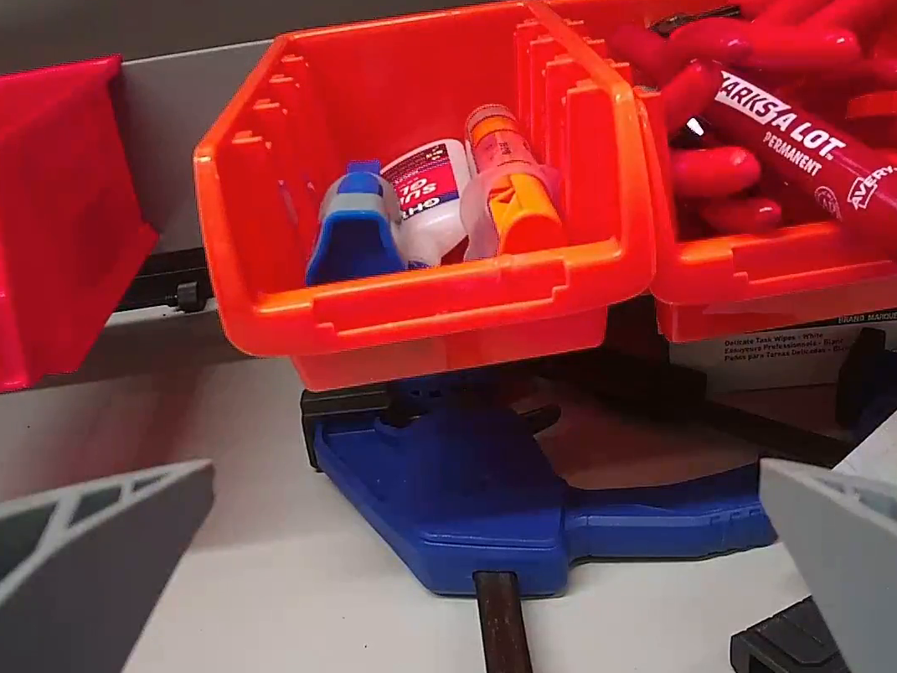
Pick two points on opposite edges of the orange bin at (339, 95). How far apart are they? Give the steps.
Actual span ≈ 10.2 cm
Edge pixels: (201, 227), (645, 161)
Span in pixels = √((645 − 201)² + (227 − 161)²) = 449 px
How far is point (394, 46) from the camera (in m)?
0.315
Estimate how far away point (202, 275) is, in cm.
46.0
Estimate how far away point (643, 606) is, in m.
0.244
